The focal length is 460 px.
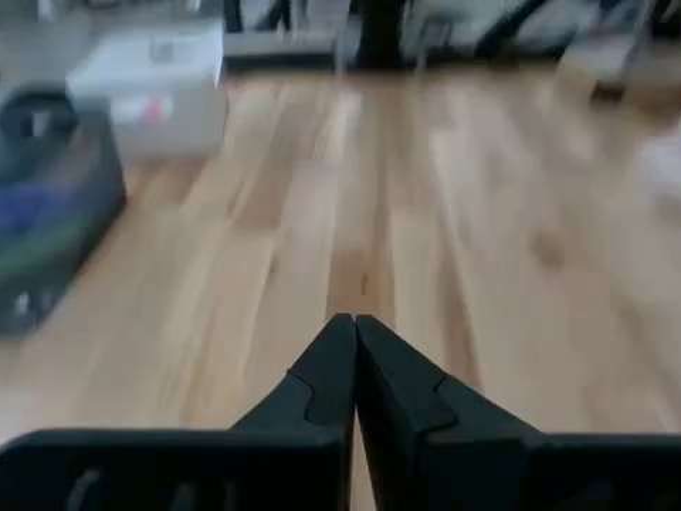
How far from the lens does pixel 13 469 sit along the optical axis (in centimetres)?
3.3

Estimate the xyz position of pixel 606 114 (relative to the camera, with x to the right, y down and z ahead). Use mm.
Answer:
(285, -151, 505)

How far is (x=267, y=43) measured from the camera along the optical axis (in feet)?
2.367

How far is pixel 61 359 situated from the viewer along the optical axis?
0.271m

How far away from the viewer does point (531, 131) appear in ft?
1.578

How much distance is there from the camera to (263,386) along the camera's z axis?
25.3 centimetres

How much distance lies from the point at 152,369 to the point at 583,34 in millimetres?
678

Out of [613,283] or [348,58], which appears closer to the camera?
[613,283]

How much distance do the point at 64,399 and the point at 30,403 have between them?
0.75 inches

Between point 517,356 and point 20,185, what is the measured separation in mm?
447

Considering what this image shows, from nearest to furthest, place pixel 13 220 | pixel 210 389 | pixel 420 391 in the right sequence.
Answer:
1. pixel 420 391
2. pixel 210 389
3. pixel 13 220

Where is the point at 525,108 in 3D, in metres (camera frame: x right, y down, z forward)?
(0.207, -0.165, 0.526)

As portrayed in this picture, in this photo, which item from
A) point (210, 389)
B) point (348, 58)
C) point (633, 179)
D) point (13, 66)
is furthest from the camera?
point (13, 66)

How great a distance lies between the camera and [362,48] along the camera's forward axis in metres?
0.637

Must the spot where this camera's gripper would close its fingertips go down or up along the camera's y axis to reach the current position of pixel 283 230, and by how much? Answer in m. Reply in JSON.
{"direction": "up", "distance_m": 0.040}

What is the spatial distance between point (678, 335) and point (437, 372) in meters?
0.266

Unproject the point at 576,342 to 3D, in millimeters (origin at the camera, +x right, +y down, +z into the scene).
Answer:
(136, 51, 270)

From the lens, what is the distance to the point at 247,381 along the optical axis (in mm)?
257

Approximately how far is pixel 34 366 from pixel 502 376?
0.275 m

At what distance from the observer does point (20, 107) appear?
0.380 metres

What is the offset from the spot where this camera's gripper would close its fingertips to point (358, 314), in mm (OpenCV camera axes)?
(6, 18, 184)

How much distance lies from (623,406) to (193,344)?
23.9 centimetres

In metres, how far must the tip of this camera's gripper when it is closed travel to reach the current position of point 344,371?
0.034

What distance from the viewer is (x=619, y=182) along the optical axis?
400 mm

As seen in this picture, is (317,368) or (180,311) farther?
(180,311)

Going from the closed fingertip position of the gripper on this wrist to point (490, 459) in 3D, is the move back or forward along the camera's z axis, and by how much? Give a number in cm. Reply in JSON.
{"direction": "back", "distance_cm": 6.6}

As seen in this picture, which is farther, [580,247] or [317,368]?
[580,247]
